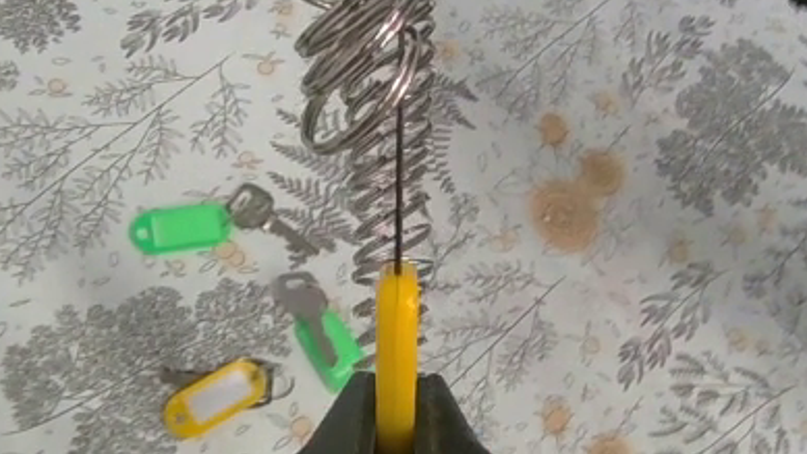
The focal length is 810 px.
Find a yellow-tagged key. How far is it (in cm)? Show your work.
Location: (216, 396)
Edges: (167, 426), (264, 370)
Apparent span = sqrt((264 - 167)^2 + (426 - 370)^2) = 112 px
Real span: about 5.0 cm
Distance from the camera = focal length * real span / apparent span = 810 * 5.0 / 112 = 36.2 cm
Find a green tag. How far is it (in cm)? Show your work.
Location: (181, 229)
Edges: (131, 234), (230, 223)
Apparent span = sqrt((230 - 131)^2 + (234 - 223)^2) = 100 px
Real span: about 4.7 cm
Distance from the camera = focal length * real span / apparent span = 810 * 4.7 / 100 = 38.1 cm
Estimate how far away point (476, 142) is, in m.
0.466
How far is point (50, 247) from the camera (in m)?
0.376
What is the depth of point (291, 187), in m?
0.422
